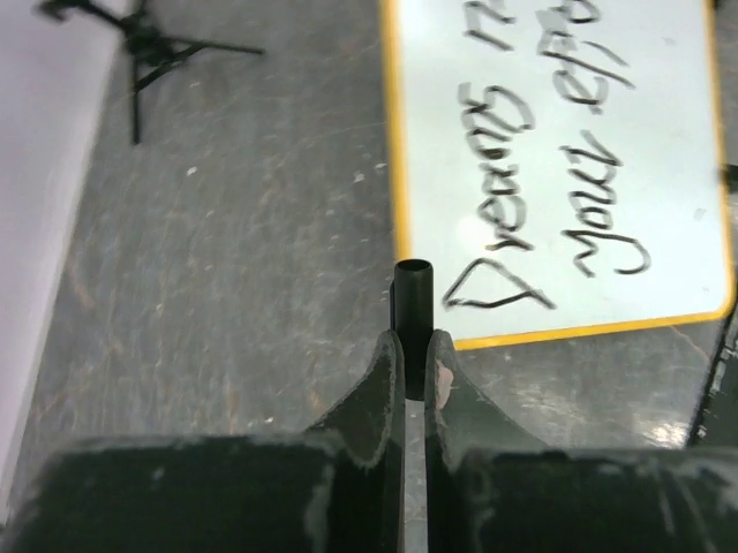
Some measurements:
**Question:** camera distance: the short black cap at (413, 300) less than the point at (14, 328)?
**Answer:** Yes.

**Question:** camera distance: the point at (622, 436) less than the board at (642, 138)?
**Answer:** No.

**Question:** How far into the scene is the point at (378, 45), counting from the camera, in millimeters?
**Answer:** 500 mm.

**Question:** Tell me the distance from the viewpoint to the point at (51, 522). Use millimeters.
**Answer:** 34 mm.

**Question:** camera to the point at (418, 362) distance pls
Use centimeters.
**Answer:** 11.4 cm.

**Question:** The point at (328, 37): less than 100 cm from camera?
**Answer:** Yes.

